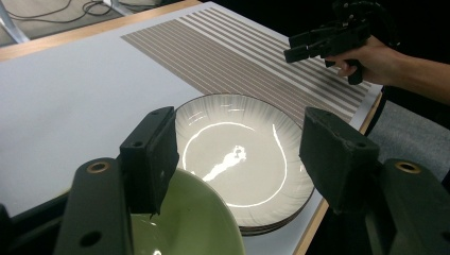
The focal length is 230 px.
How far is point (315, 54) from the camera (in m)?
0.389
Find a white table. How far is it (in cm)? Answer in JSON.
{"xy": [64, 95], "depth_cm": 34.2}
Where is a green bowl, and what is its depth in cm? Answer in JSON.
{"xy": [196, 223], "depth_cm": 16.6}
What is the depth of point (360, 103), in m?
0.430
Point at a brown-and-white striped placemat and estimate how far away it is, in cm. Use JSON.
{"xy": [234, 57], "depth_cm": 47.6}
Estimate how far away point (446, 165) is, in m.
1.318
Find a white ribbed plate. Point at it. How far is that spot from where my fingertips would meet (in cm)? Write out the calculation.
Where the fingertips would meet: at (244, 142), depth ~ 11.4 cm
White ribbed plate: at (239, 158), depth ~ 29.7 cm
Ahead = object depth - fingertip depth = 29.7 - 11.4 = 18.3 cm
Right of the fingertips ~ 0.9 cm
Down from the fingertips ~ 3.3 cm
Straight-line distance = sqrt(ahead**2 + right**2 + down**2) = sqrt(18.3**2 + 0.9**2 + 3.3**2) = 18.6 cm
